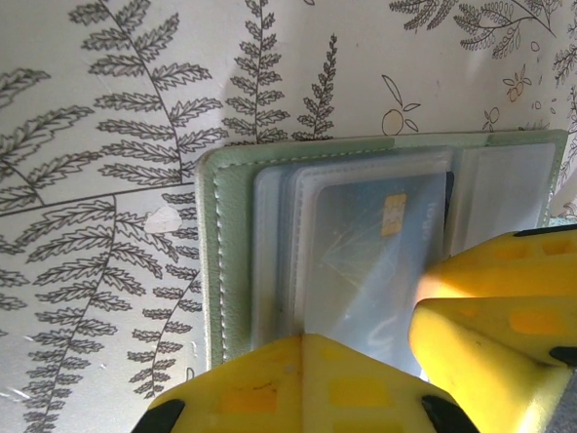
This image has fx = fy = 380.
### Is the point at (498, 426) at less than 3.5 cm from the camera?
No

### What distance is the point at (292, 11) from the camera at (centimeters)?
Around 8.2 cm

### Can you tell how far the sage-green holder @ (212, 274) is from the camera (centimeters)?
Around 8.6 cm

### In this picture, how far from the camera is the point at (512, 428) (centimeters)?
Around 7.6 cm

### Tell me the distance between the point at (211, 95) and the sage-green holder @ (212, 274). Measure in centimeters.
Around 3.9 cm

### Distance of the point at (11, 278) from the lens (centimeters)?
Around 6.7 cm

